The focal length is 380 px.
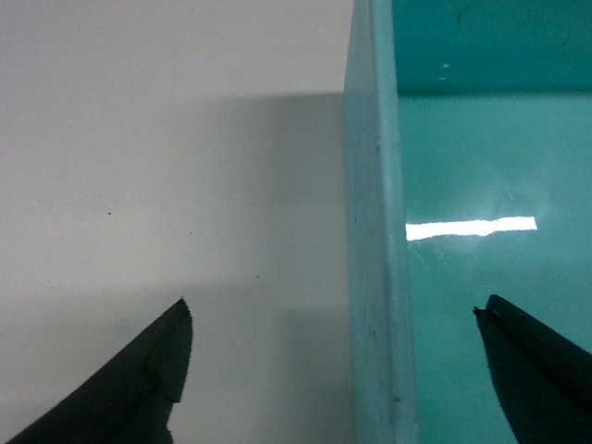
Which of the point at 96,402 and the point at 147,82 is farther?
the point at 147,82

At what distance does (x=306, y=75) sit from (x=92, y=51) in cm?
10.2

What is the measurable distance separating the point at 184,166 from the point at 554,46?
0.155 metres

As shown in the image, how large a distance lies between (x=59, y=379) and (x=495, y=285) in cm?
18.6

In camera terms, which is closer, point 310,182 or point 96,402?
point 96,402

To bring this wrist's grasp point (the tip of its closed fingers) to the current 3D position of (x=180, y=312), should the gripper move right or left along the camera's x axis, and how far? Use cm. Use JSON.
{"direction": "left", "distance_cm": 3.9}

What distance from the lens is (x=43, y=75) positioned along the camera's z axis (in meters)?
0.173

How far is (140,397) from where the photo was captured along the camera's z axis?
0.072 m

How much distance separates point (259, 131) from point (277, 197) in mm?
33

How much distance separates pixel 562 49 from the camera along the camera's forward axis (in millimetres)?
139

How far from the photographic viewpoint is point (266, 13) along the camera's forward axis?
0.612ft

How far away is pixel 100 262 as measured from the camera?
15.9 centimetres

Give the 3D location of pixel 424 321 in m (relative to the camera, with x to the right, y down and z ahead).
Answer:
(0.050, 0.038, 0.158)

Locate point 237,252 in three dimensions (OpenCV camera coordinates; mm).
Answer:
(-29, 10, 163)

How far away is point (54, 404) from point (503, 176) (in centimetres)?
21.4

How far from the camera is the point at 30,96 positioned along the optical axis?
0.171 metres

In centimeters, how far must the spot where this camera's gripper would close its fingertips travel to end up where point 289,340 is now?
6.4

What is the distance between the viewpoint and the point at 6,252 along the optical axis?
0.520 feet

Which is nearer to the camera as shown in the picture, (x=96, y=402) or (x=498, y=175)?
(x=96, y=402)

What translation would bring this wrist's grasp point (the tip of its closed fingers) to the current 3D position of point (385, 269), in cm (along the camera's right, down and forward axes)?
(0.6, -1.6, -3.3)

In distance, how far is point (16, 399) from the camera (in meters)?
0.149

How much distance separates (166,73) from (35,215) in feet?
0.285

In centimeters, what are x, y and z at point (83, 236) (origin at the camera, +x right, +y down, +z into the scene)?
(-9.6, 0.2, 16.1)

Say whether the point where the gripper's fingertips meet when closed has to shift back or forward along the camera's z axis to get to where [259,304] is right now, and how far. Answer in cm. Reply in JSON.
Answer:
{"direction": "forward", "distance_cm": 6.0}

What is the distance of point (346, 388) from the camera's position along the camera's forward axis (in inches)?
6.02
